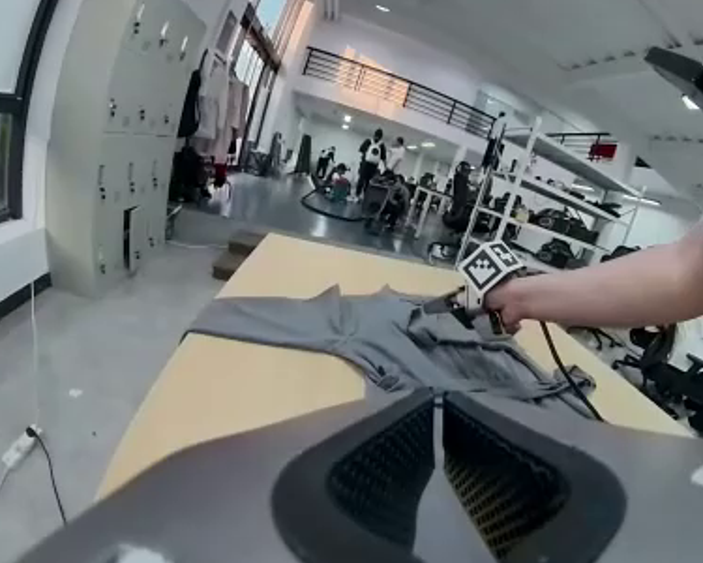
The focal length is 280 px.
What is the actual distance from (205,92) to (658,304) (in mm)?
3418

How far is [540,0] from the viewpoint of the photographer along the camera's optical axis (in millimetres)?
1294

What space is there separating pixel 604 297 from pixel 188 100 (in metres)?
3.299

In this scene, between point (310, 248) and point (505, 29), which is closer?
point (310, 248)

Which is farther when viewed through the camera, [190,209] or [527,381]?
[190,209]

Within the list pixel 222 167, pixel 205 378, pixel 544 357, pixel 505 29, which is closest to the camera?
pixel 205 378

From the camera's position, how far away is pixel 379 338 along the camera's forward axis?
55.4 cm

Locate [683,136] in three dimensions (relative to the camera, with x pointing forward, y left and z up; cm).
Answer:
(168.1, -402.4, 181.7)

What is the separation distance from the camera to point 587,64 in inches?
67.99

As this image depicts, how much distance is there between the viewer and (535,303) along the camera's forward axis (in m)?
0.362

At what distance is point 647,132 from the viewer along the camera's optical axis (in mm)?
2148

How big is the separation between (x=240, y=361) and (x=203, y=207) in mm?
2964

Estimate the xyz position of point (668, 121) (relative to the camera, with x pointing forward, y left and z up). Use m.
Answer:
(1.648, -3.595, 1.896)

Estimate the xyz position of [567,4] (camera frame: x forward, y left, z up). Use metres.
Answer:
(1.170, -1.526, 2.206)

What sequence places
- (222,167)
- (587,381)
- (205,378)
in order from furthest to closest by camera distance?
(222,167) → (587,381) → (205,378)

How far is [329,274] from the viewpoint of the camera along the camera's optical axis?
32.71 inches

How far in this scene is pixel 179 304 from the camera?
5.983ft

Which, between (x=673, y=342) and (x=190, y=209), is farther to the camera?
(x=190, y=209)

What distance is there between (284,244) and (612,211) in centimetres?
364.2

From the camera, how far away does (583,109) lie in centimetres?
230.3

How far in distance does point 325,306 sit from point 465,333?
33.3cm

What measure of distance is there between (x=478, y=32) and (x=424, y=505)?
3.661 m

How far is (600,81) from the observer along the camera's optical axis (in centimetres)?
166.0
